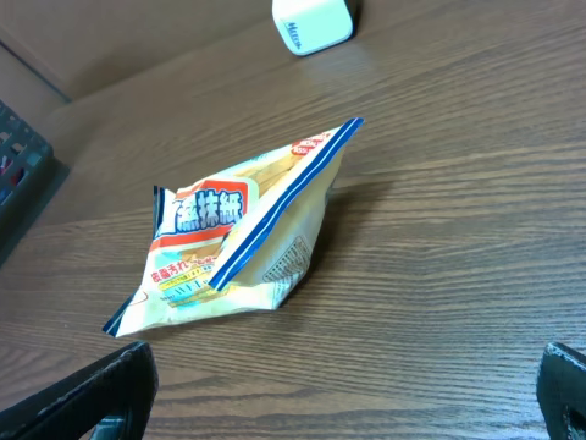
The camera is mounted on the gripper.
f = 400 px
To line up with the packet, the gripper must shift left.
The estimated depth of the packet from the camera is 246 mm.
